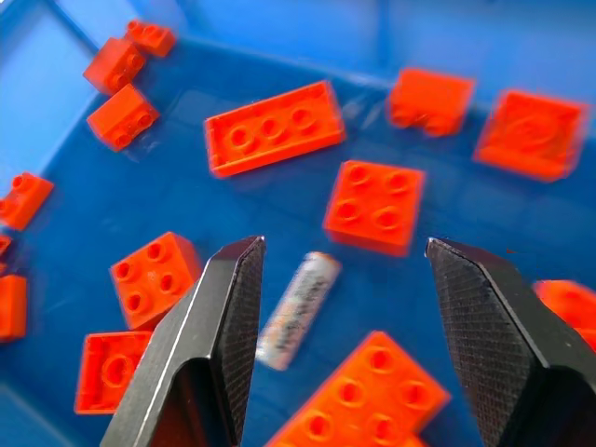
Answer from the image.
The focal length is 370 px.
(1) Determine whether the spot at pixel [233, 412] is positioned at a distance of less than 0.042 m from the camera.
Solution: nope
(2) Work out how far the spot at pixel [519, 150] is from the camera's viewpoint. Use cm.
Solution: About 14.1 cm from the camera.
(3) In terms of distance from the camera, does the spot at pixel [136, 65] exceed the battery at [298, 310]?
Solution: yep
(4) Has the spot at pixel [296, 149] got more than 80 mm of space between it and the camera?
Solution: yep
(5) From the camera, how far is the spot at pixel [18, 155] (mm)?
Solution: The depth is 201 mm.
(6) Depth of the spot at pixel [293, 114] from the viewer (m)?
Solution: Close to 0.169 m.
